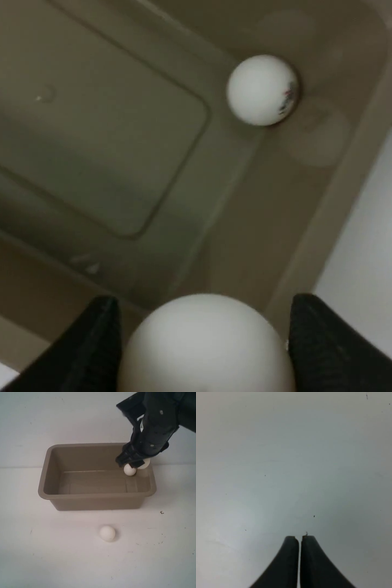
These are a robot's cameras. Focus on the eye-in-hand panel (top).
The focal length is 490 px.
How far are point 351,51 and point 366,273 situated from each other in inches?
5.31

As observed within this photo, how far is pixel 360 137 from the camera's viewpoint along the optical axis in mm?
219

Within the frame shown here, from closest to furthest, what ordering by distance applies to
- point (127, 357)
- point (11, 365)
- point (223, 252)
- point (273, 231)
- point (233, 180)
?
1. point (127, 357)
2. point (11, 365)
3. point (273, 231)
4. point (223, 252)
5. point (233, 180)

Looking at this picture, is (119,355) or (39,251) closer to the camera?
(119,355)

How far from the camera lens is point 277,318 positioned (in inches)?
7.81

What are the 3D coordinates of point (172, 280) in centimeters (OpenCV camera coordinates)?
(-1.3, 4.8, 27.9)

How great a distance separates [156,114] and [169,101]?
12mm

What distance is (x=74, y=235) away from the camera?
270 millimetres

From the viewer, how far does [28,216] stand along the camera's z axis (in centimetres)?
26.7

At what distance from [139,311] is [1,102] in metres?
0.139

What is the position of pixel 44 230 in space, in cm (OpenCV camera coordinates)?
(-8.2, 1.9, 26.7)

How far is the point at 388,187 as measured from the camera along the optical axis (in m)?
0.320

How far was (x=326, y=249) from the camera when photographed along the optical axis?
0.206 meters

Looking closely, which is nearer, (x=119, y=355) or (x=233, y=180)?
(x=119, y=355)

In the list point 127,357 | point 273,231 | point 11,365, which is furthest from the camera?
point 273,231

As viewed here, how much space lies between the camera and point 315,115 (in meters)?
0.263

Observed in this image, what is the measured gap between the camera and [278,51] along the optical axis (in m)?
0.287

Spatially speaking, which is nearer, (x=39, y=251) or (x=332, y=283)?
(x=39, y=251)

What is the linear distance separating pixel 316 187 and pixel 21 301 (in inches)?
5.31

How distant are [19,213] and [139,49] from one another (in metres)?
0.118

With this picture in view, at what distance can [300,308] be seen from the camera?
106 millimetres

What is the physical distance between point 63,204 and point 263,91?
0.126m

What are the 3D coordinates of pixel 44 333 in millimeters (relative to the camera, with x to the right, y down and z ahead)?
(-56, 51, 181)
